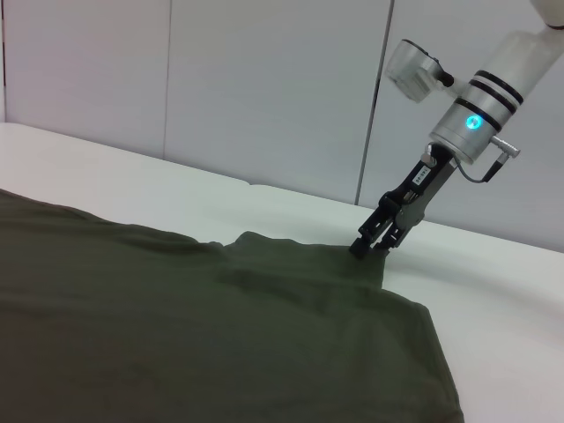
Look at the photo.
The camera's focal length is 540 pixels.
the spot at pixel [419, 335] range from camera (cm)	47.1
the spot at pixel [210, 166] distance to camera (cm)	94.5
the spot at pixel [60, 391]/the spot at pixel [555, 80] farther from lens	spot at pixel [555, 80]
the spot at pixel [172, 346] or the spot at pixel [51, 268] farther away	spot at pixel [51, 268]
the spot at pixel [435, 285] z distance from camera (cm)	59.0
